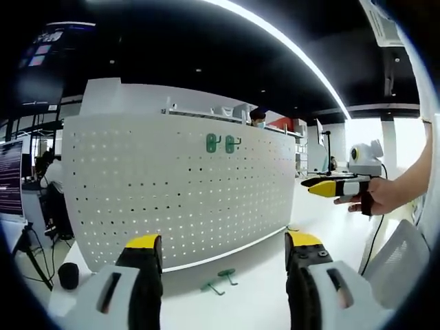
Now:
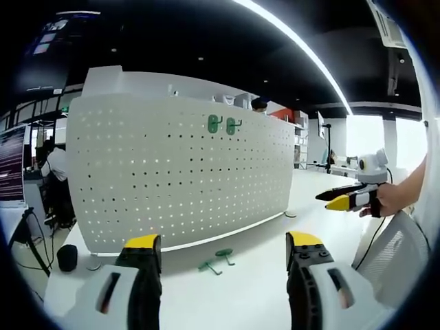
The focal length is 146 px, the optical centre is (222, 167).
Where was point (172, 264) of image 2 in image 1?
[173, 285]
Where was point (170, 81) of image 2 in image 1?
[168, 93]
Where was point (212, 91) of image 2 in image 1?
[210, 103]
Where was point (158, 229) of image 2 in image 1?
hidden
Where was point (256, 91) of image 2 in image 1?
[254, 101]
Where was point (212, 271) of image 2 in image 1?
[214, 292]
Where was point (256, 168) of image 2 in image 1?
[257, 185]
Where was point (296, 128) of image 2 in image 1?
[295, 137]
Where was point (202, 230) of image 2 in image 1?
[203, 250]
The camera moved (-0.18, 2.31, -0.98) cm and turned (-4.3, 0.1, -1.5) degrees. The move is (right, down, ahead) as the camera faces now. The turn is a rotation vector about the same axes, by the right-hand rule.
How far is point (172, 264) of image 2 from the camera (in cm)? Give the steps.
Match in image 1: (173, 285)
Lens distortion: too large to triangulate
Depth ~ 26.6 cm
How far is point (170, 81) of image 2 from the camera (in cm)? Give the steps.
Match in image 1: (168, 93)
Lens distortion: too large to triangulate
Depth ~ 239.7 cm
